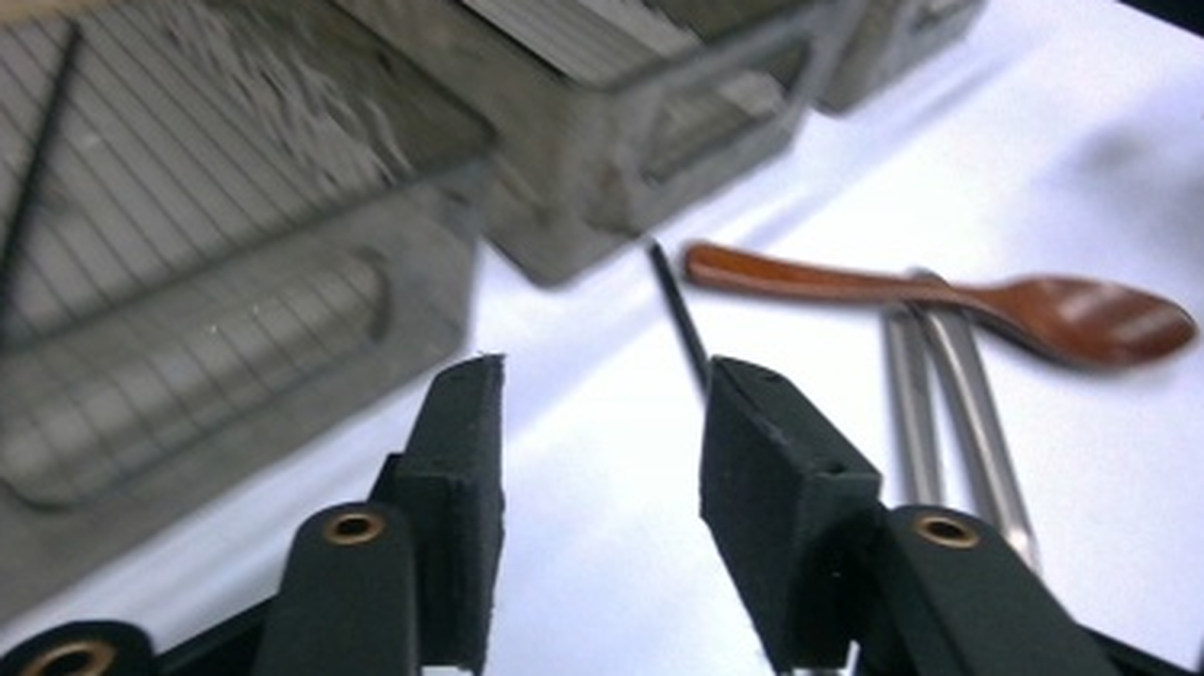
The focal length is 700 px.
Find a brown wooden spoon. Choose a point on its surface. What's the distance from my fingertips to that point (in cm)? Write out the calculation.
Where the fingertips would meet: pixel (603, 416), depth ≈ 11.4 cm
Brown wooden spoon: pixel (1096, 323), depth ≈ 24.2 cm
Forward = object depth − fingertip depth = 24.2 − 11.4 = 12.8 cm
Right of the fingertips ≈ 18.4 cm
Down from the fingertips ≈ -2.4 cm
Total distance = √(forward² + right² + down²) = √(12.8² + 18.4² + (-2.4)²) = 22.5 cm
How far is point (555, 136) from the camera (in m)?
0.192
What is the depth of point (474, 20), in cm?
19.1
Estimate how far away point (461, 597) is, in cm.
7.7
